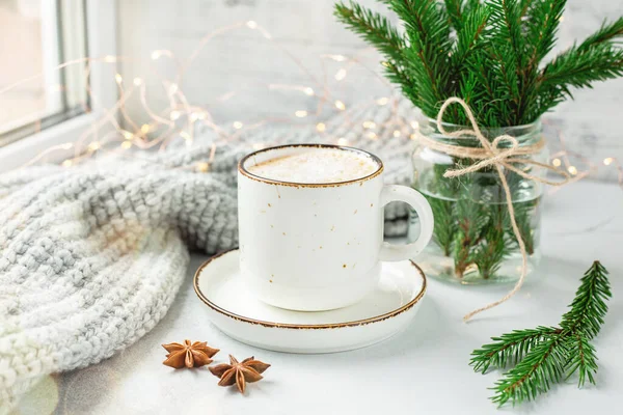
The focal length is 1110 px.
> Tell me the distance from the viewpoint to the white ceramic mug.
~653mm.
> the depth at pixel 436,188?
~754mm.
> How far does the camera sit from the white saucer?
~661mm.
> How far is the star anise at 239,371 from me, looking through this camera?
~623mm.
> Can you tell if the glass jar at 477,208 is closer to the camera than the fir sprig on table at 549,347? Answer yes or no.
No.
> What's the z-distance of the twine bow on jar at 496,161 from the camera?
~706mm.
> Tell me if pixel 131,267 is nearer to the camera than 400mm. Answer yes or no.
No.
> Compute the depth of pixel 444,68 in camera coordinates.
~724mm.
